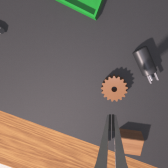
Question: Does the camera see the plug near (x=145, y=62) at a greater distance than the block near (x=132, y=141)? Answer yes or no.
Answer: No.

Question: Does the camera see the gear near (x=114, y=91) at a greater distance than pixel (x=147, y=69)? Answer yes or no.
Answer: Yes.

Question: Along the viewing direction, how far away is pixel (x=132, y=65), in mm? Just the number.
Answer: 190

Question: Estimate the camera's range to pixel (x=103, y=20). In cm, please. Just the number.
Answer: 18.5

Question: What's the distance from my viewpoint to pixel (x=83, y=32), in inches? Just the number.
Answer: 7.8

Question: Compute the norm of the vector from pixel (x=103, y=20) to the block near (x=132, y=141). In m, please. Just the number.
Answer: 0.226

